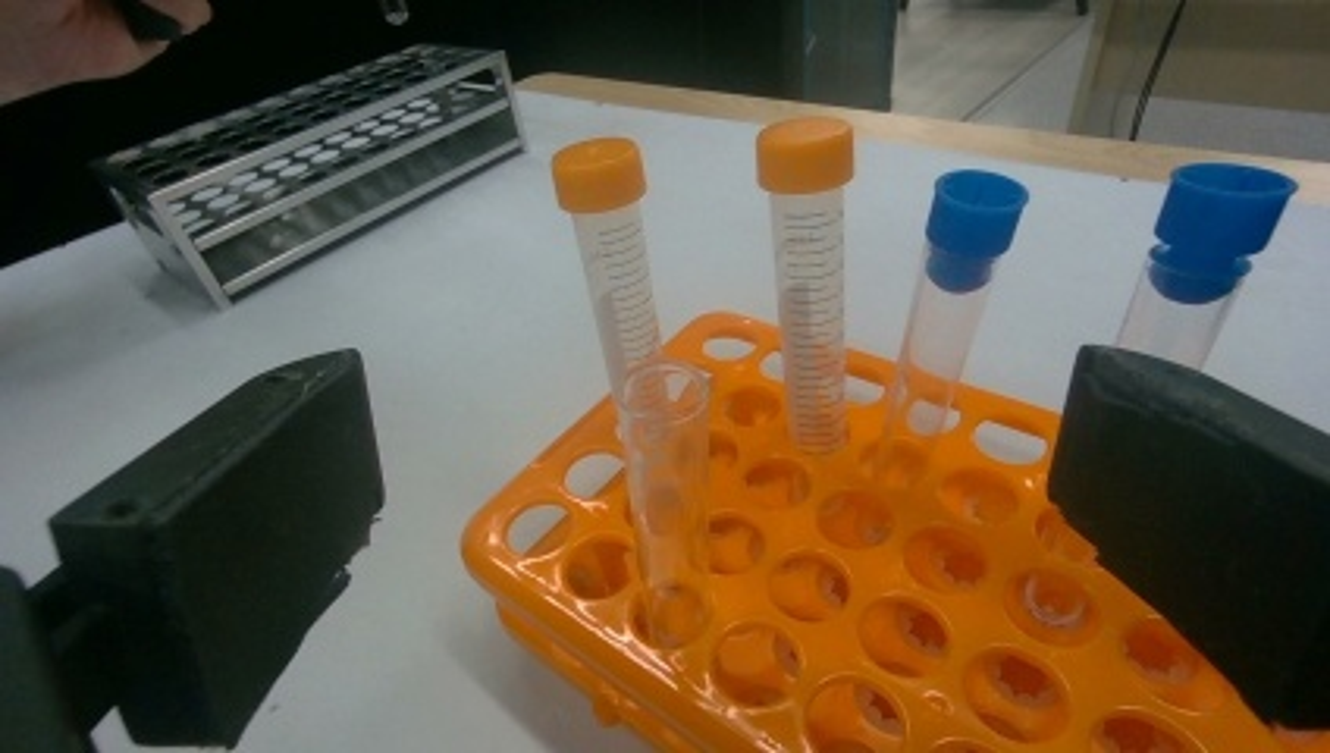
- With x increasing rightward, is the step dx from the image centre to the orange rack at x=926, y=625 positive?
A) no
B) yes
- B)
- After turning this image a quarter turn clockwise, is the orange-capped tube at x=804, y=149 below or above the blue-capped tube at x=1224, y=199?
A) below
B) above
- B)
- If the orange-capped tube at x=804, y=149 and the blue-capped tube at x=1224, y=199 traded places, would the orange-capped tube at x=804, y=149 end up to the right or left of the blue-capped tube at x=1224, y=199?
A) right
B) left
- A)
- Which way should I slide the picture under the crop box to centre the blue cap at x=980, y=199, left or right?
A) left
B) right
- A)
